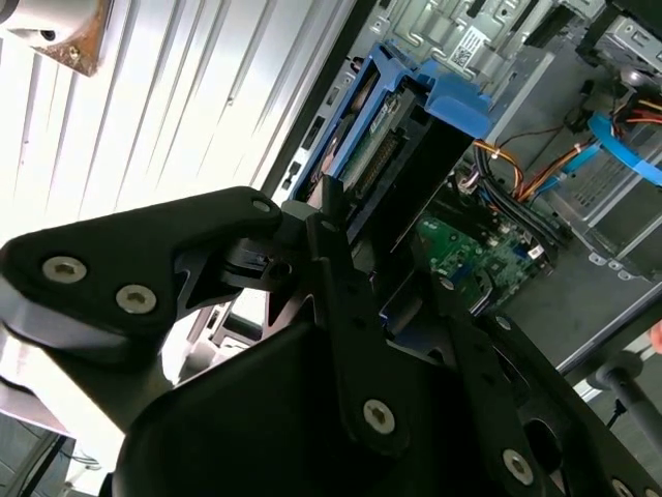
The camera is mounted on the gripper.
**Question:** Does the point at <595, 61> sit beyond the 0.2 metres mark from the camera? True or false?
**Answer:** True.

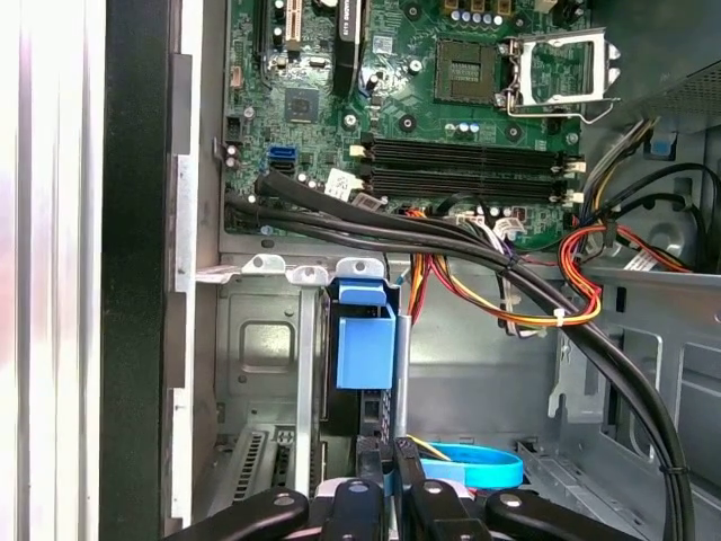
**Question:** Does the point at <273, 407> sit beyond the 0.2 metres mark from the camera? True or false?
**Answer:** True.

